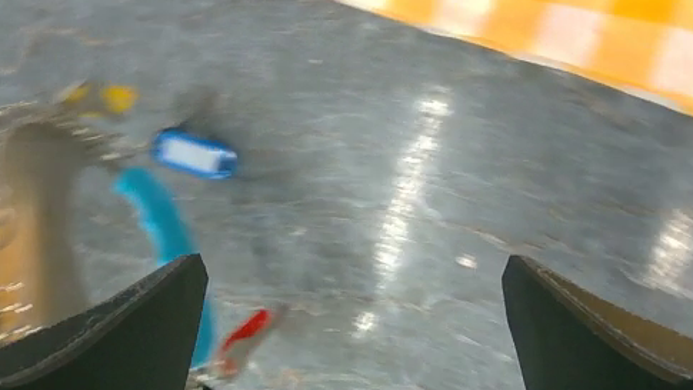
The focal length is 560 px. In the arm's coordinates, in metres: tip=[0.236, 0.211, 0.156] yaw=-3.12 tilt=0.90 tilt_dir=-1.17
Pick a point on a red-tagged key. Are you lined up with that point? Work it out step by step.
Red-tagged key: at (240, 343)
Where the gripper would land if lowered vertically: (477, 216)
Offset right in the picture ~ -0.145 m
Offset up in the picture ~ -0.084 m
Picture right, in the arm's axes = (cos(yaw), sin(yaw)) = (cos(-3.12), sin(-3.12)) = (-1.000, -0.022)
Picture up, in the arm's axes = (-sin(yaw), cos(yaw)) = (0.022, -1.000)
Move = offset right * picture right + offset up * picture up = -0.145 * (-1.000, -0.022) + (-0.084) * (0.022, -1.000) = (0.143, 0.087) m
Goal = tip + move = (0.236, 0.211) + (0.143, 0.087) = (0.379, 0.298) m
Length of the move = sqrt(0.143**2 + 0.087**2) = 0.167 m
Lined up (within 0.02 m)? 0.167 >= 0.02, so no
